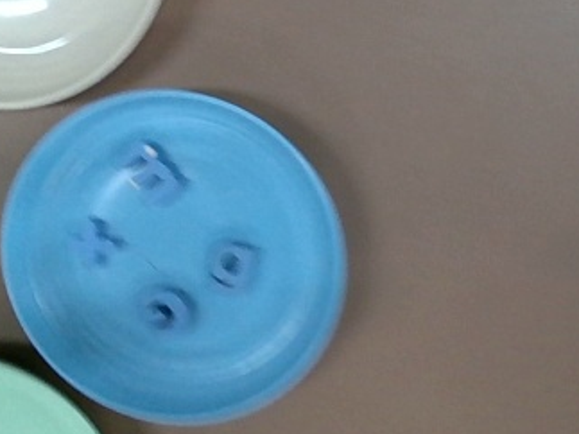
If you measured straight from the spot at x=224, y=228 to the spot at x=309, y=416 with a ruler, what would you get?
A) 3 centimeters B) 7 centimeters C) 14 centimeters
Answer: C
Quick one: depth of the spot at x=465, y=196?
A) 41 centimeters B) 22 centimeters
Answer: A
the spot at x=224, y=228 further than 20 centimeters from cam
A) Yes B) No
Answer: A
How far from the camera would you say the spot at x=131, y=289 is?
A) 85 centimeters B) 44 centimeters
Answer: B
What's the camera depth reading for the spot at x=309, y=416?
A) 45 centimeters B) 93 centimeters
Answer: A
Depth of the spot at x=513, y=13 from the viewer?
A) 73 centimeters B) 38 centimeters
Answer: B
